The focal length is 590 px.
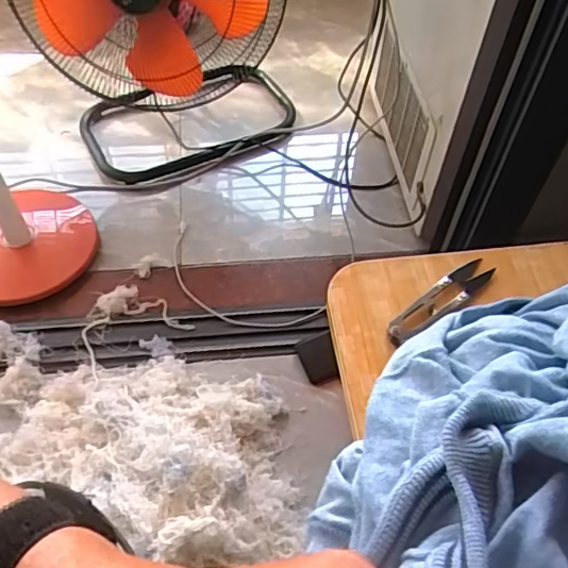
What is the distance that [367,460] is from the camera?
0.313 metres

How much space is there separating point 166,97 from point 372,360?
2.842 ft

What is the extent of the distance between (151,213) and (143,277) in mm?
330

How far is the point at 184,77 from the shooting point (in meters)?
1.048

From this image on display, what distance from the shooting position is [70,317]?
989mm

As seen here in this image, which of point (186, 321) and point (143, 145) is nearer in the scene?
point (186, 321)

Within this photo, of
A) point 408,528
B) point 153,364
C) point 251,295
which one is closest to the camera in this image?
point 408,528

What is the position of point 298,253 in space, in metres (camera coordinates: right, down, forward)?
(0.026, -0.055, 1.078)

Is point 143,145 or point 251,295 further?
point 143,145

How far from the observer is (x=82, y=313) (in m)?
0.991

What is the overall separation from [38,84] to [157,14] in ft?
1.562

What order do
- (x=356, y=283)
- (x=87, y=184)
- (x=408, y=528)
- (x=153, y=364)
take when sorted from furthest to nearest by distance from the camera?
(x=87, y=184)
(x=153, y=364)
(x=356, y=283)
(x=408, y=528)

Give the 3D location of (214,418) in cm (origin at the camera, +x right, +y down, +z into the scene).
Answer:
(-9.8, 18.9, 83.5)

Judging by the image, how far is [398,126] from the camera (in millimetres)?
1130

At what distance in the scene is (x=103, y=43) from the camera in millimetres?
1063

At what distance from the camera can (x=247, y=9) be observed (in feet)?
3.156

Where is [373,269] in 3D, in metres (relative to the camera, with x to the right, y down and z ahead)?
(0.065, -0.010, 0.430)

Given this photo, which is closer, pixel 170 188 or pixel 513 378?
pixel 513 378

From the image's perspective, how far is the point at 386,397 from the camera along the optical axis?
335 millimetres

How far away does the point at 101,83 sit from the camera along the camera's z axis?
1.131 meters

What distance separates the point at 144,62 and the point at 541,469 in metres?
1.094

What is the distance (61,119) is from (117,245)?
30.0 cm

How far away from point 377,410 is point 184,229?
2.802 ft
